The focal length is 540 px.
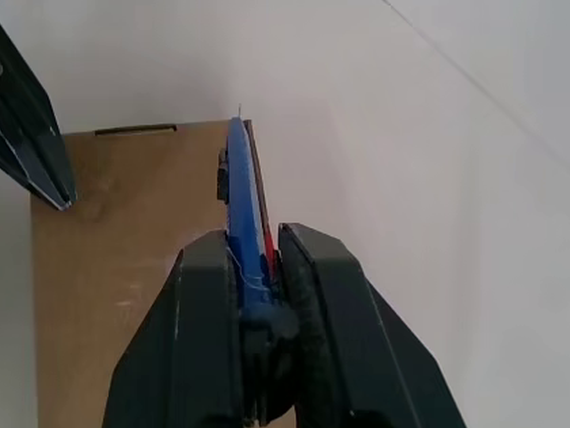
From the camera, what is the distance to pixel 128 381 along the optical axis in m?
0.060

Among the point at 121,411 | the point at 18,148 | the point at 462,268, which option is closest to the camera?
the point at 121,411

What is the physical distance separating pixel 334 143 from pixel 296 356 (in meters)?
0.239

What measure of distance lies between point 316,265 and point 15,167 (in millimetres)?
134

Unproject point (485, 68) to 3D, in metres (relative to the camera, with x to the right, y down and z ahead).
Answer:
(0.124, -0.091, 0.347)

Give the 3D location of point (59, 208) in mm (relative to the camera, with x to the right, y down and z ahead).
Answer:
(-80, -2, 183)

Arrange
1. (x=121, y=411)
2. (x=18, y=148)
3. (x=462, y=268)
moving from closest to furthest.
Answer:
(x=121, y=411) → (x=18, y=148) → (x=462, y=268)

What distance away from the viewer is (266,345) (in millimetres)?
69

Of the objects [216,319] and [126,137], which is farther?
[126,137]

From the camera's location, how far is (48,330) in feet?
0.572

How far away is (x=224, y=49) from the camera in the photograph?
1.034ft

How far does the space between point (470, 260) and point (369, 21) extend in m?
0.163

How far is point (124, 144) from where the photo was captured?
0.205m

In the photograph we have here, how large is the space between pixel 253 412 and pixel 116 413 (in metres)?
0.019

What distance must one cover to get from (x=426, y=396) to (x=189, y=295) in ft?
0.101

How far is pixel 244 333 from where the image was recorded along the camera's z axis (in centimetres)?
7.0

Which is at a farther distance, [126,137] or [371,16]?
[371,16]

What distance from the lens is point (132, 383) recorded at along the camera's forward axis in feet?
0.197

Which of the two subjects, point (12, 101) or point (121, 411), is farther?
point (12, 101)

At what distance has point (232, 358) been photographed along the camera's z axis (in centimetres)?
6.1

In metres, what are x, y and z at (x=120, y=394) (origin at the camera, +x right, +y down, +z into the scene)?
(-0.019, 0.020, 0.059)

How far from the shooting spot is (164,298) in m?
0.071
